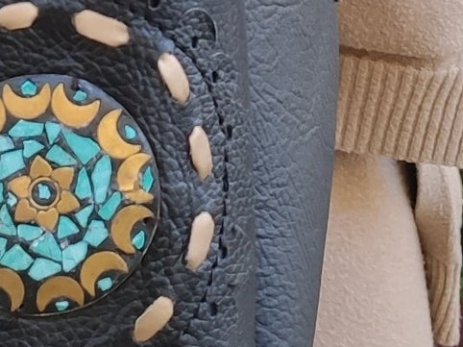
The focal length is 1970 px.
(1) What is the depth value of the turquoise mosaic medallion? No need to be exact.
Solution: 24 inches
